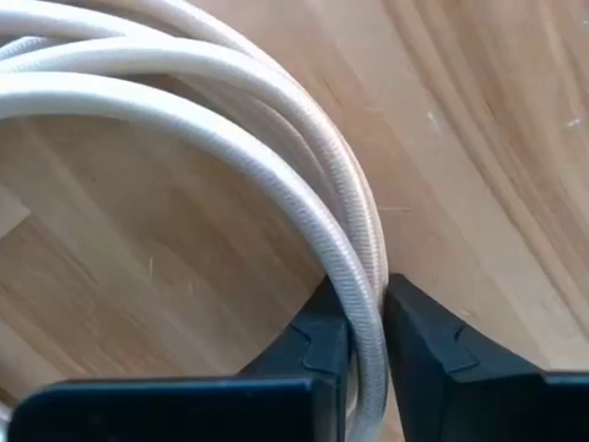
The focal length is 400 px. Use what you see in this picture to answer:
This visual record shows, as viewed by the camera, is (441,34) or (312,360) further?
(441,34)

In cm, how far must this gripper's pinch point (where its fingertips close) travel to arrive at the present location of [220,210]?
4.6

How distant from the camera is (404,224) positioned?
0.106 m

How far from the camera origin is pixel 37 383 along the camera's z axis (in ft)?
0.436

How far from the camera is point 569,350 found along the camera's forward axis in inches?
4.46

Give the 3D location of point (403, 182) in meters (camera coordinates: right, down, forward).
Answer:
(0.029, -0.010, 0.102)

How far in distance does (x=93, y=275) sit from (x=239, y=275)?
42 millimetres

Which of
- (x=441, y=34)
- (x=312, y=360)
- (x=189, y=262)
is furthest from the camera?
(x=189, y=262)

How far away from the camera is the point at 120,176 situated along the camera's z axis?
10.8cm

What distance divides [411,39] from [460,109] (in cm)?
2.1

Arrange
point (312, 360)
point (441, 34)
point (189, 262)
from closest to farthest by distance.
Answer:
point (312, 360) → point (441, 34) → point (189, 262)

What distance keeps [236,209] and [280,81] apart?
0.121 ft

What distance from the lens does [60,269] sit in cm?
11.9

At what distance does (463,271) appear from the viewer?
0.108 m

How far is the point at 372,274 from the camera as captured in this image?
8.4cm

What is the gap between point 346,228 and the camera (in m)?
0.086

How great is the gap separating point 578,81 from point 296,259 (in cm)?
8.5

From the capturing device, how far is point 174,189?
107 mm

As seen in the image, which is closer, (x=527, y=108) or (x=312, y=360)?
(x=312, y=360)

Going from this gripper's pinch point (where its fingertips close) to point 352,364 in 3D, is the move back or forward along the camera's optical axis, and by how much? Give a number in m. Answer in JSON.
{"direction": "back", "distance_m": 0.028}

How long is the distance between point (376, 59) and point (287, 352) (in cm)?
7.0

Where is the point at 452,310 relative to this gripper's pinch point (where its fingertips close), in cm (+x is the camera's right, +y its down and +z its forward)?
(2.5, 0.8, 0.5)

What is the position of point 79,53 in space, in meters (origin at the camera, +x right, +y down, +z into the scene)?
(-0.044, -0.034, 0.085)

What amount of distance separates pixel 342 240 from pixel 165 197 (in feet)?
0.177

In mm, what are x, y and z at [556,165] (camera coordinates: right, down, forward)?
(68, -15, 97)

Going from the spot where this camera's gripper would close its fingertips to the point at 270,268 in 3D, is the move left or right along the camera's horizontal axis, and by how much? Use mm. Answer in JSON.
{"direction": "left", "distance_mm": 27}
